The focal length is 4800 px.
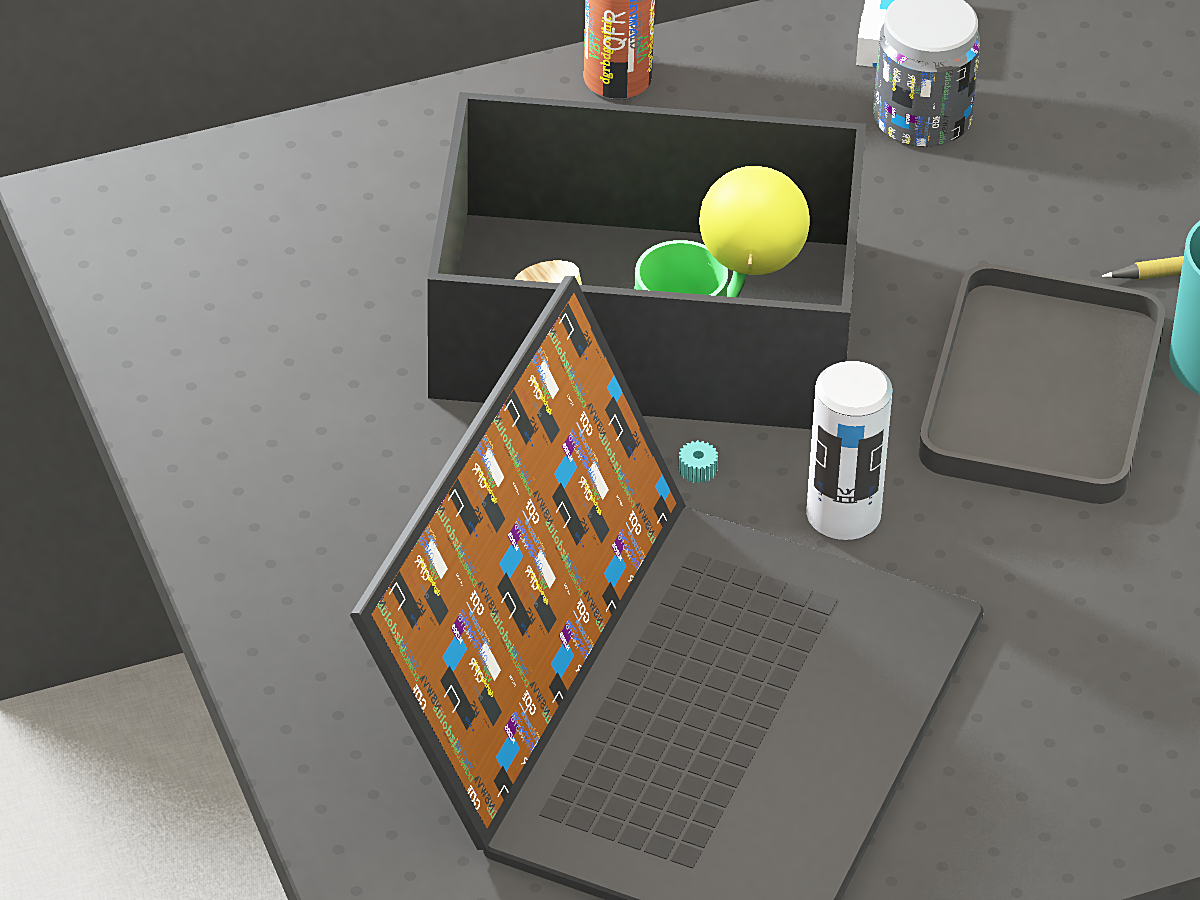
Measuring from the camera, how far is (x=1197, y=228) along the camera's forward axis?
11.361 ft

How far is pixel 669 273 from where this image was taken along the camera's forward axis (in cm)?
349.0

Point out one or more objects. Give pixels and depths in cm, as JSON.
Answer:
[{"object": "tray", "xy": [1042, 383], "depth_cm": 349.9}, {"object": "jar", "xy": [926, 71], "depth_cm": 361.7}]

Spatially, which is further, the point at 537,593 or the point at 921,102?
the point at 921,102

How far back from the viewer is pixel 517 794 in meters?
3.206

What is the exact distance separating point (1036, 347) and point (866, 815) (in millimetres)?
478

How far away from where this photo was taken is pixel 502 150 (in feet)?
11.685

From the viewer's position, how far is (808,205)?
11.721ft

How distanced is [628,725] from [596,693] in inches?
1.43

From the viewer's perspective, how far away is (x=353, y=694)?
3.281 metres

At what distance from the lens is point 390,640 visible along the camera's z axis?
3.087 m

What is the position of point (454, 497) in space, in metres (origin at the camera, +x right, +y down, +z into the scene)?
(-0.096, 0.031, 3.152)

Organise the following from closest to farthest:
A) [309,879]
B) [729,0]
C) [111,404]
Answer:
[309,879] → [111,404] → [729,0]

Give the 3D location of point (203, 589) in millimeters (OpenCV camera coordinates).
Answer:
(-277, 97, 3345)

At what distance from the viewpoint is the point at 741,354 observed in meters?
3.418

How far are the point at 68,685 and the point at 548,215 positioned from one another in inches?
37.01

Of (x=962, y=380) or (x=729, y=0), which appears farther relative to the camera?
(x=729, y=0)

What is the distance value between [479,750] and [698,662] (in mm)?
199
